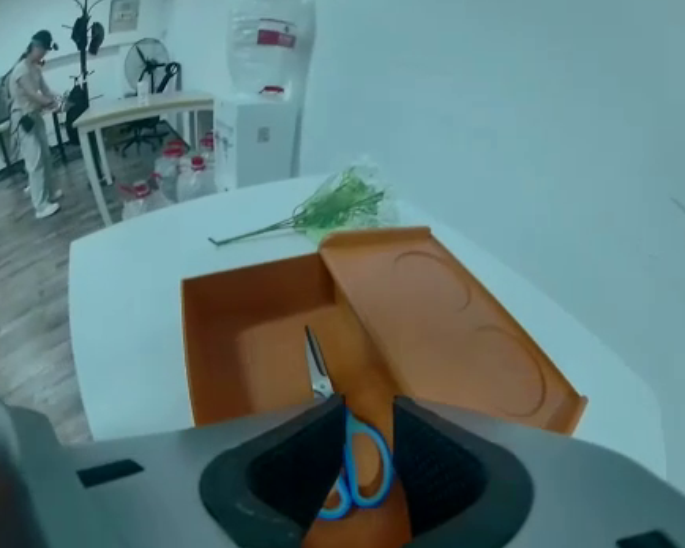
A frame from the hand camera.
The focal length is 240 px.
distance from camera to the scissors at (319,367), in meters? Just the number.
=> 0.199
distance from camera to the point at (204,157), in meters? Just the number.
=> 1.056
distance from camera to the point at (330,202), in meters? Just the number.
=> 0.331
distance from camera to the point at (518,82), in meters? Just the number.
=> 0.371
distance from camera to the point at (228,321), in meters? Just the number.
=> 0.210
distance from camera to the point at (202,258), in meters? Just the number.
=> 0.271
